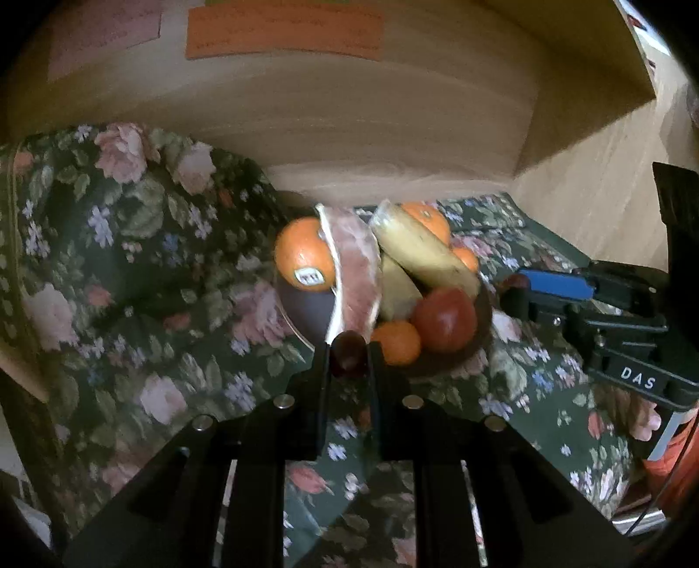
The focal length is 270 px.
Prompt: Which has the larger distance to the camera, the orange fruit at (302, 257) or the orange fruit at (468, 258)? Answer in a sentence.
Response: That would be the orange fruit at (468, 258).

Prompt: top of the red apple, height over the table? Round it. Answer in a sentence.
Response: It reaches 5 cm.

